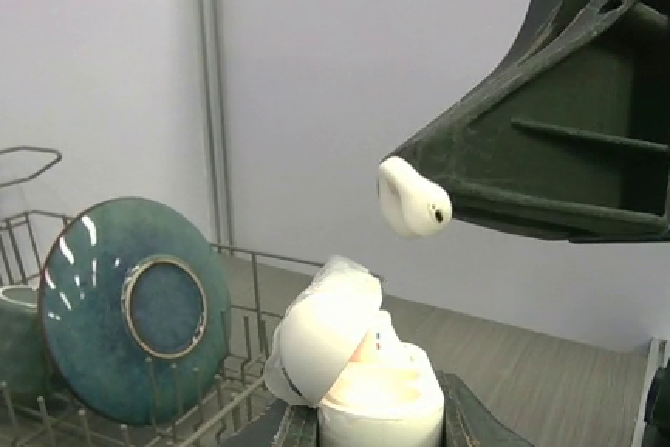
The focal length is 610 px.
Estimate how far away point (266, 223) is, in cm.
99.5
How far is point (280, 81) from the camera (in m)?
0.89
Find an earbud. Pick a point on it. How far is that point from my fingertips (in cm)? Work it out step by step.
Where the fingertips would meet: pixel (379, 384), depth ~ 14.9 cm
Earbud: pixel (417, 209), depth ~ 14.8 cm
Ahead = object depth - fingertip depth = 14.8 - 14.9 = -0.1 cm
Right of the fingertips ~ 0.9 cm
Down from the fingertips ~ -4.2 cm
Straight-line distance = sqrt(ahead**2 + right**2 + down**2) = sqrt((-0.1)**2 + 0.9**2 + (-4.2)**2) = 4.3 cm
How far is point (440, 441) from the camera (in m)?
0.12
